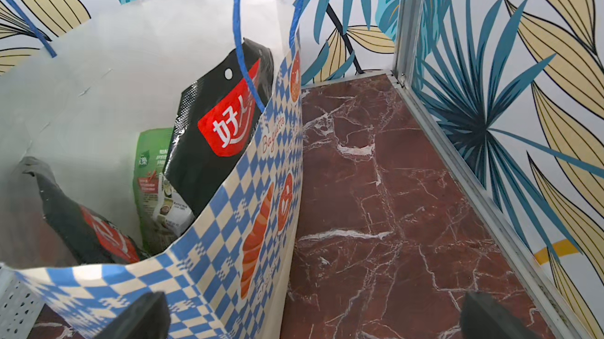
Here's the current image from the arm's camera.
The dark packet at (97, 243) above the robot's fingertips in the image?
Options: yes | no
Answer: yes
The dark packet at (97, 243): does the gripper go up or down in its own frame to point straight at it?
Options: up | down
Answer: down
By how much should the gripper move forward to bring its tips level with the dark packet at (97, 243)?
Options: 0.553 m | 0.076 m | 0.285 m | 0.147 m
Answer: 0.076 m
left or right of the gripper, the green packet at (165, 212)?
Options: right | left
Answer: left
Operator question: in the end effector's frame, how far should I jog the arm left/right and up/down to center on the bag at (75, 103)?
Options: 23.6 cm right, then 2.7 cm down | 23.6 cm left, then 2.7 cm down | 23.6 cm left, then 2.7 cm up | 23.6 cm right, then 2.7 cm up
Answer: 23.6 cm left, then 2.7 cm down
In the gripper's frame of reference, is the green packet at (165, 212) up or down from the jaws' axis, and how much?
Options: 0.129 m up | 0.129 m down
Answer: 0.129 m down
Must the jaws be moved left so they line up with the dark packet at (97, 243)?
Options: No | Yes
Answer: Yes
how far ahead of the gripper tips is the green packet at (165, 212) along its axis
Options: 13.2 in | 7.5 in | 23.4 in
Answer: 7.5 in
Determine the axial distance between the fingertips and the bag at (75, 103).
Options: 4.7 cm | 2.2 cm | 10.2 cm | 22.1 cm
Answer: 22.1 cm
